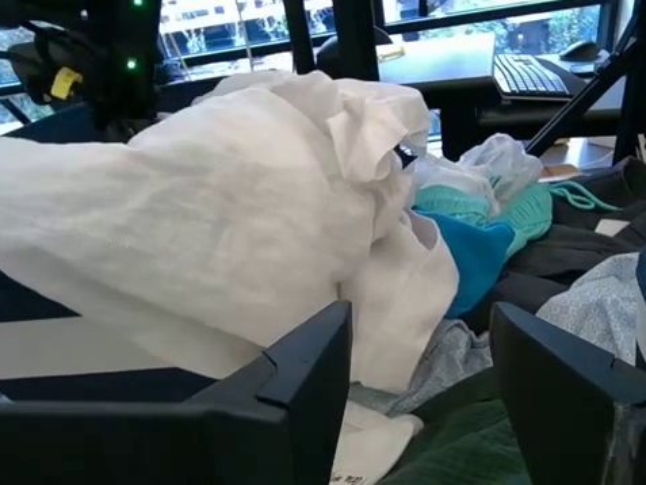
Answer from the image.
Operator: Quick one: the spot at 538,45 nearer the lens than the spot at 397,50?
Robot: no
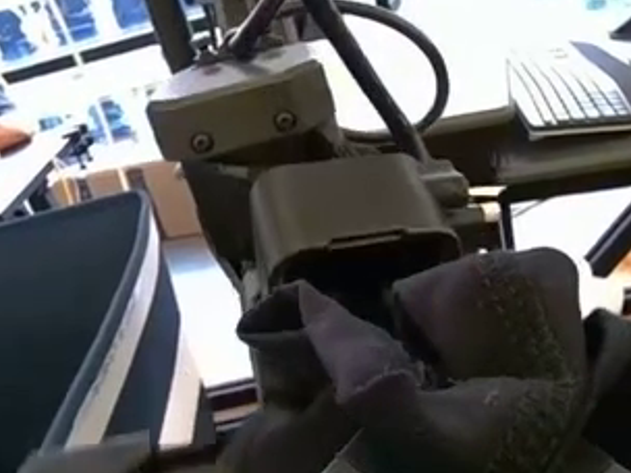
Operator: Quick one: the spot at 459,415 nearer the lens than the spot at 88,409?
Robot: yes
